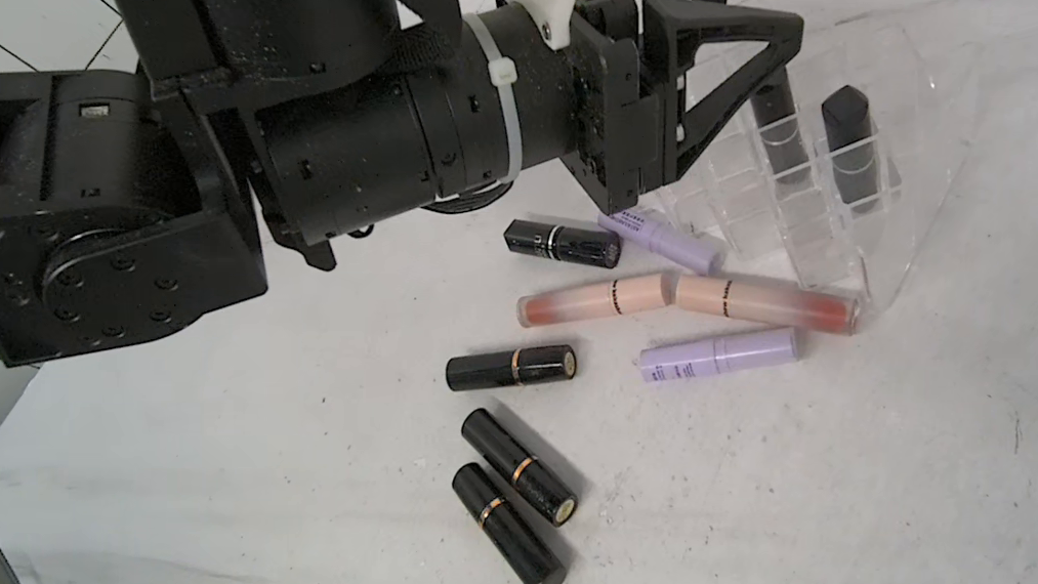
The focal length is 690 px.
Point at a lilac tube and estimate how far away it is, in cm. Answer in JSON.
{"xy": [724, 355], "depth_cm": 35.3}
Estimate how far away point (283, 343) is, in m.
0.511
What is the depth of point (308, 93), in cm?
20.4
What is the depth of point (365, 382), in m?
0.464
